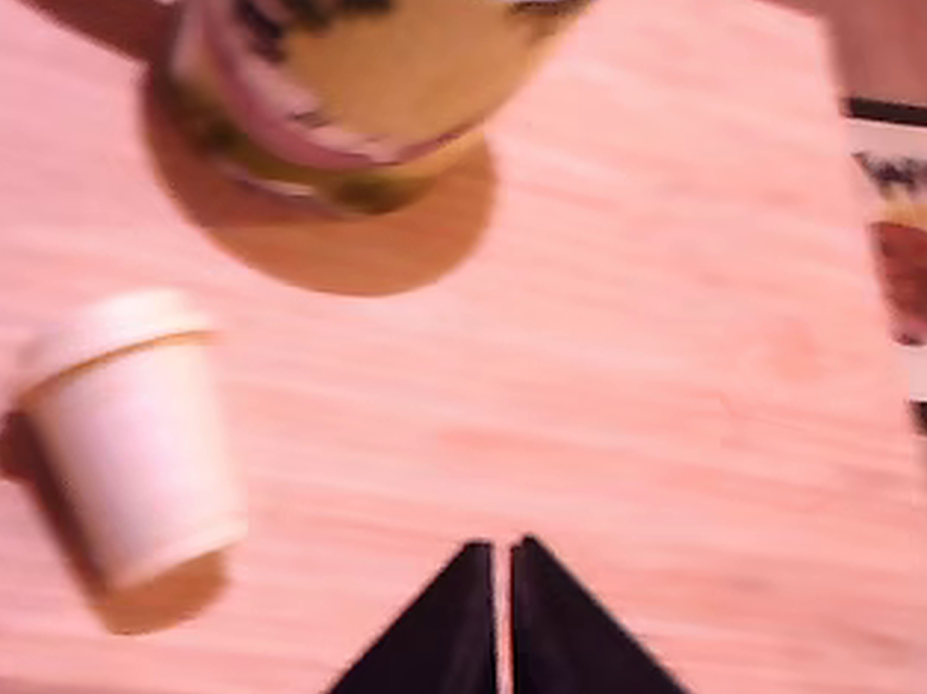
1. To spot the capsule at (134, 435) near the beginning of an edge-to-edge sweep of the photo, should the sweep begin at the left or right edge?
Left
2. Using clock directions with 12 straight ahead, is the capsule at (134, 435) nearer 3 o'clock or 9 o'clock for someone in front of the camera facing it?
3 o'clock
